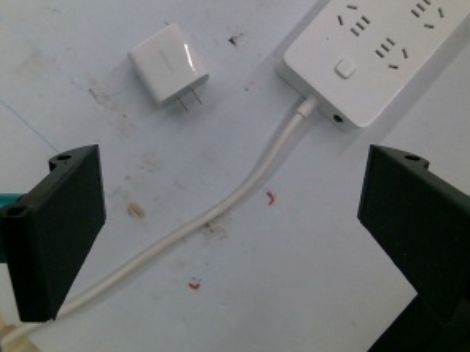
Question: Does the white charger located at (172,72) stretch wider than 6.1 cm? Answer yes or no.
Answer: no

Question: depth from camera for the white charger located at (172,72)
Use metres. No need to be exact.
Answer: It's roughly 0.26 m from the lens.

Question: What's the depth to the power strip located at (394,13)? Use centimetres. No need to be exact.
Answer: Its depth is about 26 cm.

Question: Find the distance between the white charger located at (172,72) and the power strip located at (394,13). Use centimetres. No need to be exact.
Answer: Approximately 18 cm.

